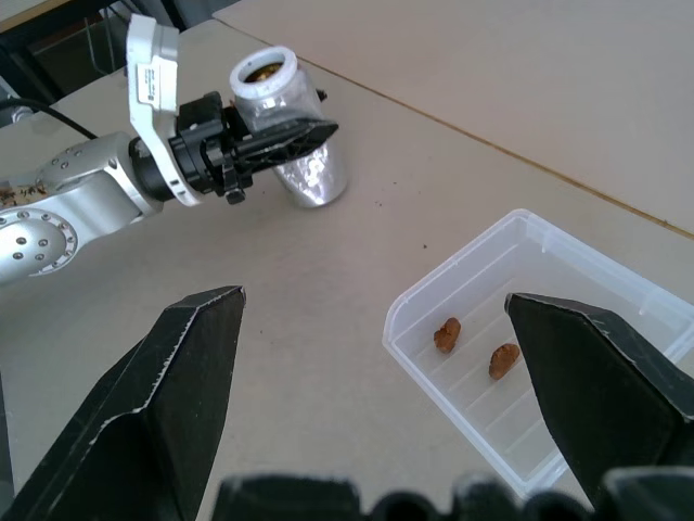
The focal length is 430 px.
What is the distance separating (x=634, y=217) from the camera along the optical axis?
273 millimetres

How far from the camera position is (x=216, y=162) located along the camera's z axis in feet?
0.89

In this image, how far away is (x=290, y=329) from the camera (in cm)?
29.5

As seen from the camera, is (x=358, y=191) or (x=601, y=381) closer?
(x=601, y=381)

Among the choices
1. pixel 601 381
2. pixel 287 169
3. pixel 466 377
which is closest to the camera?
pixel 601 381

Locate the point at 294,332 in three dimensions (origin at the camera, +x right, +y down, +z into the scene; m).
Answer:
(-0.031, 0.050, 0.292)

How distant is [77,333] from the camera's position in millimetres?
341

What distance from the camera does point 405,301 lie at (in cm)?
25.7

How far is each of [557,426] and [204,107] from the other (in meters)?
0.27

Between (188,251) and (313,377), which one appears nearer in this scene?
(313,377)

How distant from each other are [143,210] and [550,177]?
29.2 cm

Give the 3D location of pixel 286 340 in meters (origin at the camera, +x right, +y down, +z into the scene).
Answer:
(-0.036, 0.055, 0.290)

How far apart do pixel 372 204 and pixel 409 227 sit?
4.1 cm

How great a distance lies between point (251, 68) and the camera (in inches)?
11.87

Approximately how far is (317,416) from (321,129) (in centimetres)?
18.2

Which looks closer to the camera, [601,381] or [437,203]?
[601,381]

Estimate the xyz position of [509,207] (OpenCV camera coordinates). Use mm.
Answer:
(120, -37, 304)

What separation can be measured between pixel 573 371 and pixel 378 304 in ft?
0.69

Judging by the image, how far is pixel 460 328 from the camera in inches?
10.15

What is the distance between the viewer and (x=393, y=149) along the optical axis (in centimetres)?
38.3

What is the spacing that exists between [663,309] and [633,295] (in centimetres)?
1.8

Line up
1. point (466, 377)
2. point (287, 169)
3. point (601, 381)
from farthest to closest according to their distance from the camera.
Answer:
point (287, 169) > point (466, 377) > point (601, 381)

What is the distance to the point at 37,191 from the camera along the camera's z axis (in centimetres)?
26.0
